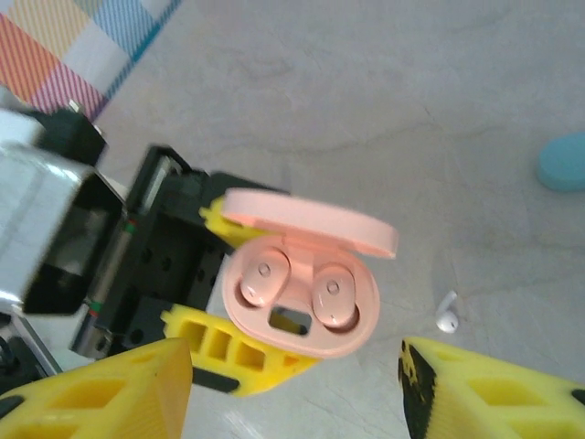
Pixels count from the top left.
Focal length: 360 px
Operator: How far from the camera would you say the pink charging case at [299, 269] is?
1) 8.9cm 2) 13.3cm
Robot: 2)
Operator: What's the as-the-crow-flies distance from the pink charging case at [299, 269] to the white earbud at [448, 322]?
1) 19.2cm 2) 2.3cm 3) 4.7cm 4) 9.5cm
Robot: 1)
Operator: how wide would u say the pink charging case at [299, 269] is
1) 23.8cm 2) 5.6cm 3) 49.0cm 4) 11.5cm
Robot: 2)
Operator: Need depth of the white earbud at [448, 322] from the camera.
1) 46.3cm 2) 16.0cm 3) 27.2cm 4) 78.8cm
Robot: 3)
